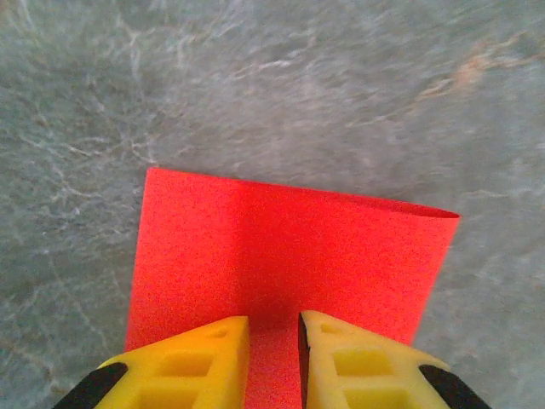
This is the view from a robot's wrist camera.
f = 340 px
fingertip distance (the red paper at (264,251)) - 24 millimetres.
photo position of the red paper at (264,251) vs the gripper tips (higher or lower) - Higher.
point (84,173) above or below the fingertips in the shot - Above.
